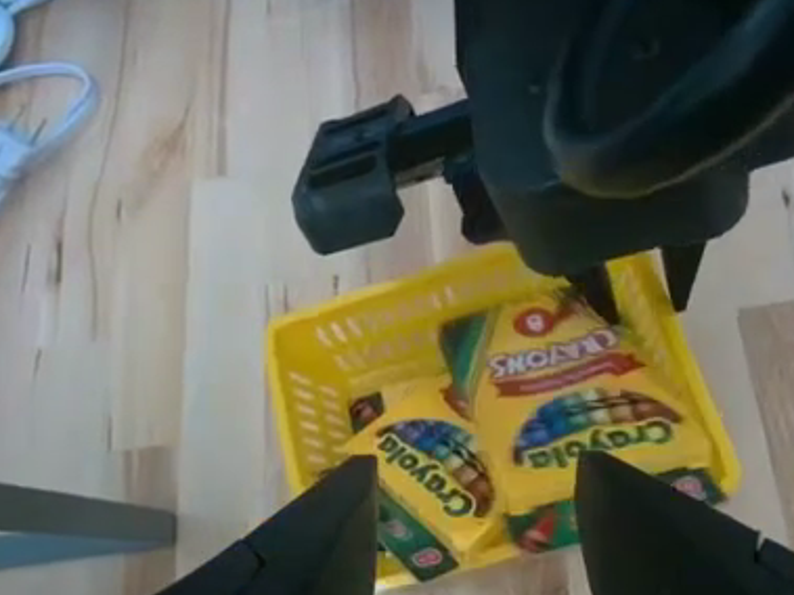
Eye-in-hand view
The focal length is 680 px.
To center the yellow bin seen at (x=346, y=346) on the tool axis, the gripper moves 43mm to the left and 35mm down.
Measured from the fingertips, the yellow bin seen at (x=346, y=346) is 182mm away.
